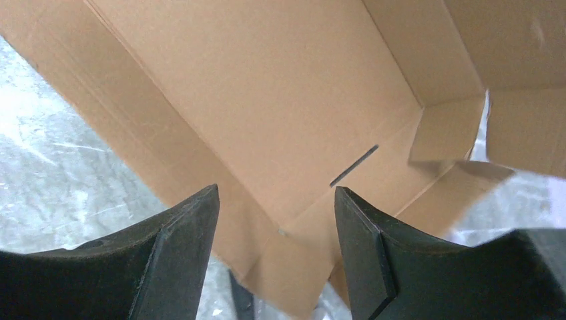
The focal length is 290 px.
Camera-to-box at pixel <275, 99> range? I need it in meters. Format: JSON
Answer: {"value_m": 0.248}
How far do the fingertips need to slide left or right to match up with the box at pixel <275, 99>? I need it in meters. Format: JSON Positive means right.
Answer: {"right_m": -0.005}
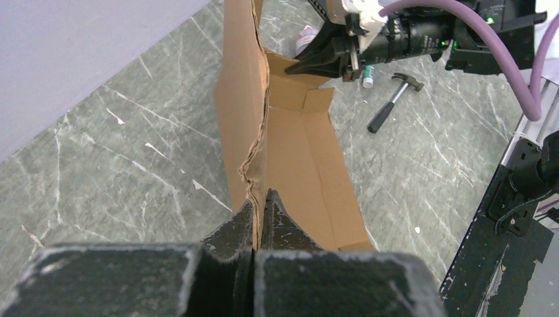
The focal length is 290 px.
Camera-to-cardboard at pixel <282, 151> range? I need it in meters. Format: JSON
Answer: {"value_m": 0.451}
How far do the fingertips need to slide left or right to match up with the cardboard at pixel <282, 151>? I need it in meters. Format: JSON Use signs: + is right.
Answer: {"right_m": 0.010}
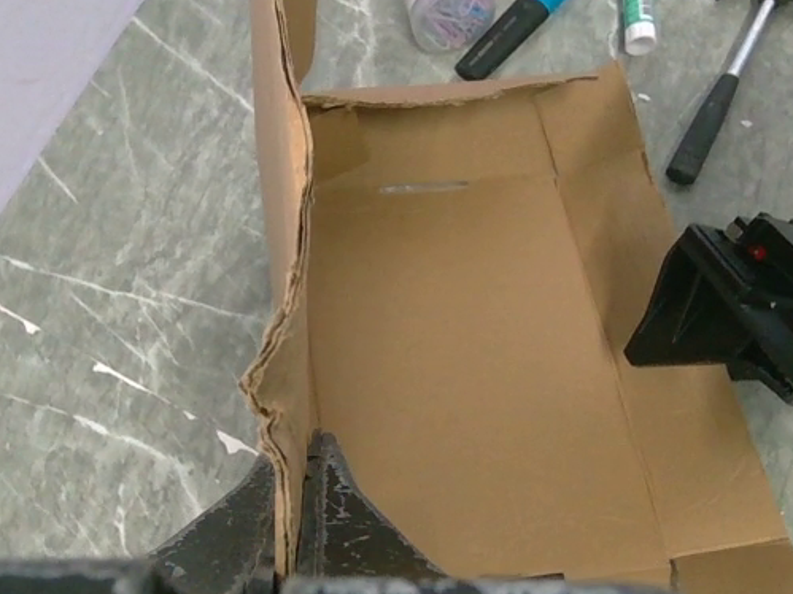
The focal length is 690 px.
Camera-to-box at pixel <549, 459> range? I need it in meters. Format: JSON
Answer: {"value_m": 0.389}
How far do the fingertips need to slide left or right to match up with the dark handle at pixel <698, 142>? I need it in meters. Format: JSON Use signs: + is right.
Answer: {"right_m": 0.236}
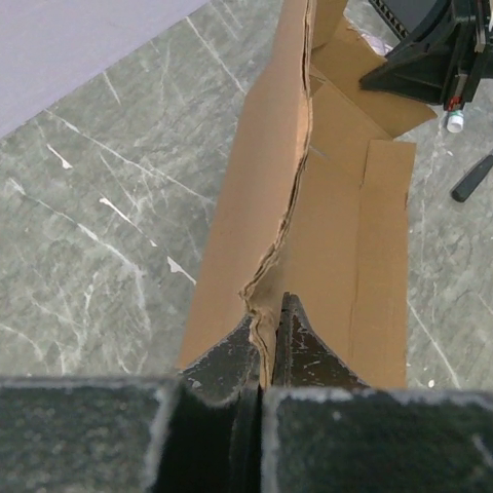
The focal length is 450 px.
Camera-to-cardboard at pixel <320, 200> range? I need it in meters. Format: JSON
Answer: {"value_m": 0.452}
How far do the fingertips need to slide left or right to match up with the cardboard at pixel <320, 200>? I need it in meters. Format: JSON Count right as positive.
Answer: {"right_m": 0.025}
